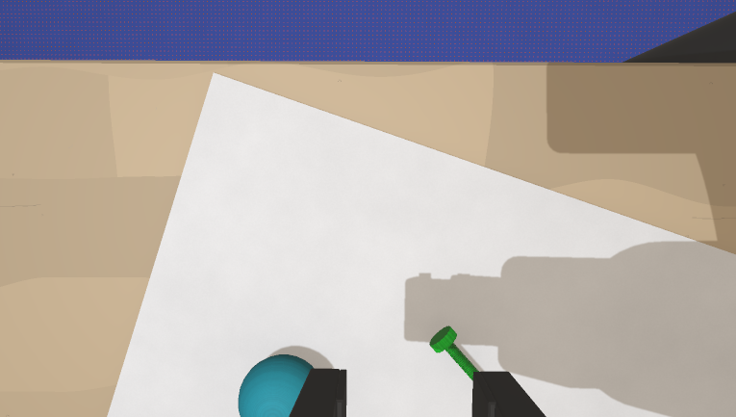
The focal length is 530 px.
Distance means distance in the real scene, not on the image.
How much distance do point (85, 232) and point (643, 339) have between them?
30.0cm

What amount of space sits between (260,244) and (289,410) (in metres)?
0.09

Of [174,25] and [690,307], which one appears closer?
[690,307]

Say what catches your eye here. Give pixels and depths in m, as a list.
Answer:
- ball [271,391]: 0.246 m
- bolt [455,352]: 0.271 m

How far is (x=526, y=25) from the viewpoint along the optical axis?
3.607ft

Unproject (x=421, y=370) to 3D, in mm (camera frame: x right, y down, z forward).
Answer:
(29, 86, 283)

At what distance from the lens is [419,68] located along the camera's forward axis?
0.27 m

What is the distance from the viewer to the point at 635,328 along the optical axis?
0.906ft

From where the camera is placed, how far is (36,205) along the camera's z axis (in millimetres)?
286

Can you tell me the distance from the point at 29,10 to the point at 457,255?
4.070 ft

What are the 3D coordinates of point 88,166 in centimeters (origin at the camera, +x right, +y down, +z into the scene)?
(-14.9, -2.3, 28.3)

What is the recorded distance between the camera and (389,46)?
111.4 cm

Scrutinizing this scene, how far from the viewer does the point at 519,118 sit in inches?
10.70

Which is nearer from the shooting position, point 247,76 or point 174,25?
point 247,76

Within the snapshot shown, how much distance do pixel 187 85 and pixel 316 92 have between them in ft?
0.22

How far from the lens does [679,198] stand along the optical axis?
0.27 m

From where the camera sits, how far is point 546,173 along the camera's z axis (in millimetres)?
273
